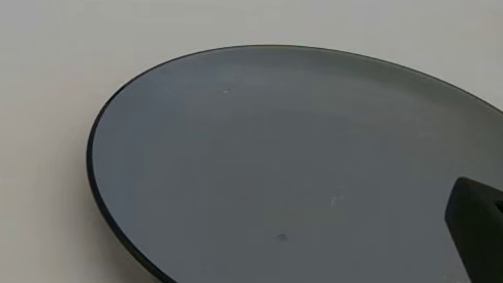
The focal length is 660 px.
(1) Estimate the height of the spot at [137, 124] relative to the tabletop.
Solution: ~16 mm.
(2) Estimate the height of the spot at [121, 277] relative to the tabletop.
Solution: ~0 mm.
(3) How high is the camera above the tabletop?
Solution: ~193 mm.
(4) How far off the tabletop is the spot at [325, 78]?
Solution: ~16 mm.
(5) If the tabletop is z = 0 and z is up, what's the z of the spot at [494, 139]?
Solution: ~19 mm.
